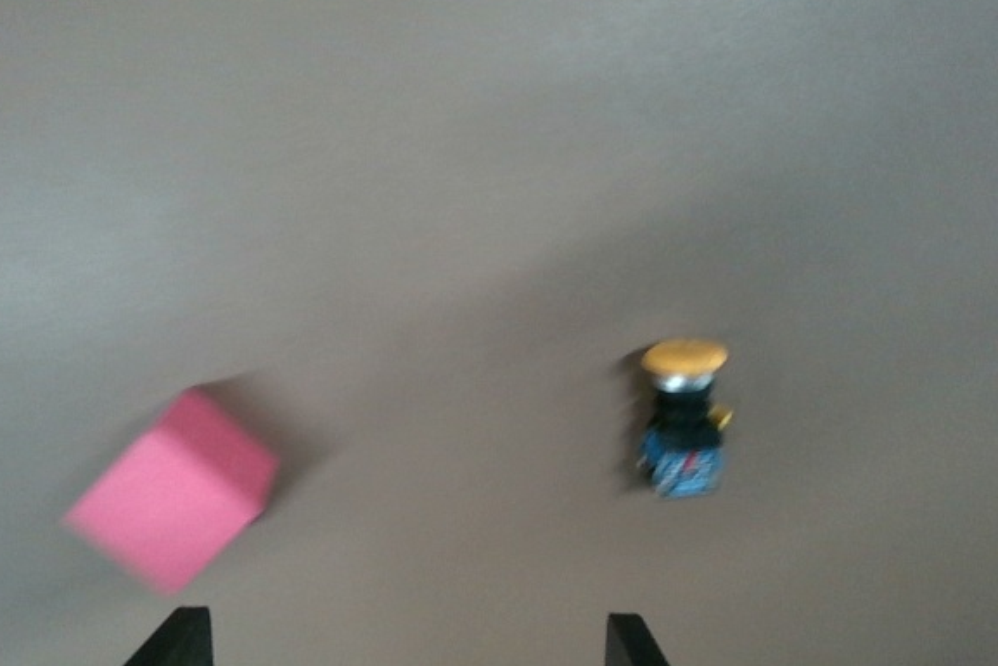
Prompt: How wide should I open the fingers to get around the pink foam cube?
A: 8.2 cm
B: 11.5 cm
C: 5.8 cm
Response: A

